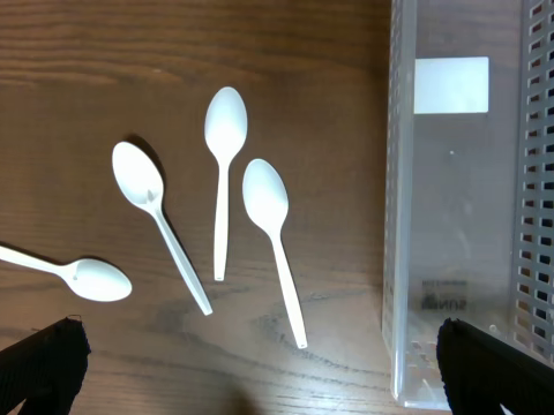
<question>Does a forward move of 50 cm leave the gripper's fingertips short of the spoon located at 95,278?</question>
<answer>Nope.</answer>
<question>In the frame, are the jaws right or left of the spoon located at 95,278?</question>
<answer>Right.</answer>
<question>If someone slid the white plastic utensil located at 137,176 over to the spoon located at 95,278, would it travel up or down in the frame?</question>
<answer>Down.</answer>
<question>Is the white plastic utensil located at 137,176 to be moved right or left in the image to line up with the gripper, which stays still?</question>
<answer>Right.</answer>
